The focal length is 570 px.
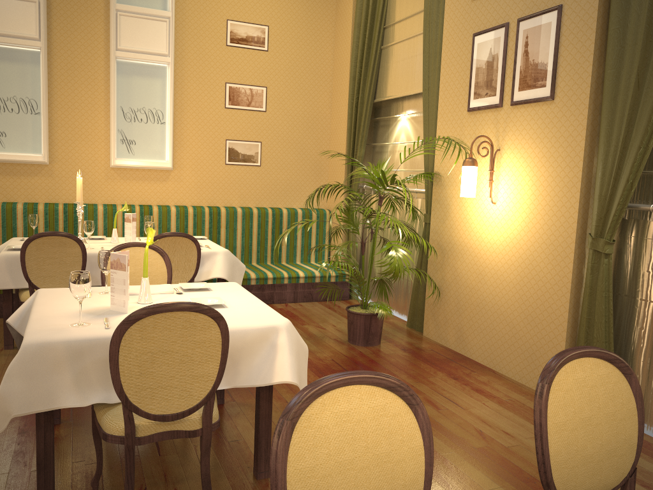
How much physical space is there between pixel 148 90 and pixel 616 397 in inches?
230

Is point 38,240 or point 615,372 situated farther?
point 38,240

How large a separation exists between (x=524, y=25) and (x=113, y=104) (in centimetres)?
421

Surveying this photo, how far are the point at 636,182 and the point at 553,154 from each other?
614mm

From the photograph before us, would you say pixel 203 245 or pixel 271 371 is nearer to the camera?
pixel 271 371

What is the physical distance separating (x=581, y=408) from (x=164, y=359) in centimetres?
142

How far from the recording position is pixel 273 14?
22.0 ft

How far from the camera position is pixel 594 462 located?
165 centimetres

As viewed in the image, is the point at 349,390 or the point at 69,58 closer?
the point at 349,390

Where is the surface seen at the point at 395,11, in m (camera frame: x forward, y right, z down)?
(5.96, 0.73, -2.46)

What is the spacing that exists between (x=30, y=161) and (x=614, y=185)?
5380mm

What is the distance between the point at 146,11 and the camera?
608 centimetres

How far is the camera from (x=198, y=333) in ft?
6.98

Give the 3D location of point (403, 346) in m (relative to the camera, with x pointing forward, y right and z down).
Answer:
(4.89, 0.67, 0.88)

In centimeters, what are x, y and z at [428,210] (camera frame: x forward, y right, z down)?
(522, 94, -32)

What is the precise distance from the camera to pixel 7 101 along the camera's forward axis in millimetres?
5789

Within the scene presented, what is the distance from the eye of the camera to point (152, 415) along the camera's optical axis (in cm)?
212

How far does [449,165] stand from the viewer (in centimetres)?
489

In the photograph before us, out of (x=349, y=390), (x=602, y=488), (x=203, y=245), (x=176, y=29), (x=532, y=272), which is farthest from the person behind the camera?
(x=176, y=29)

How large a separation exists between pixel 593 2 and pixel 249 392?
10.8 ft

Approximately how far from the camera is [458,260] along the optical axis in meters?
4.79

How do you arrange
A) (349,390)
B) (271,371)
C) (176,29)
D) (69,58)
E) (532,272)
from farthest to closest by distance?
(176,29), (69,58), (532,272), (271,371), (349,390)

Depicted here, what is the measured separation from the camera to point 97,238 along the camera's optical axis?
5.26 meters
